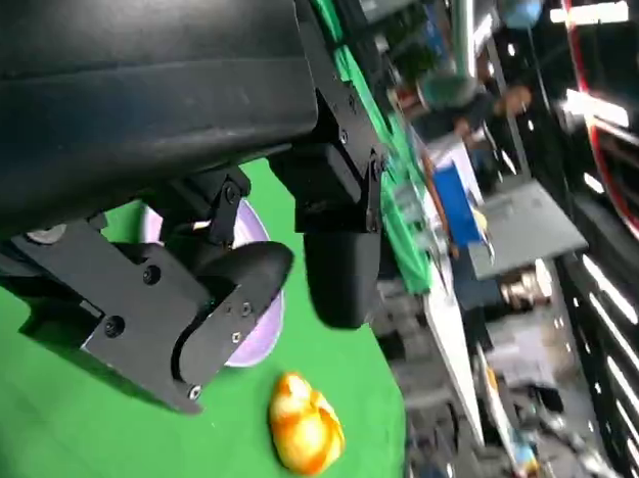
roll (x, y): 306,422
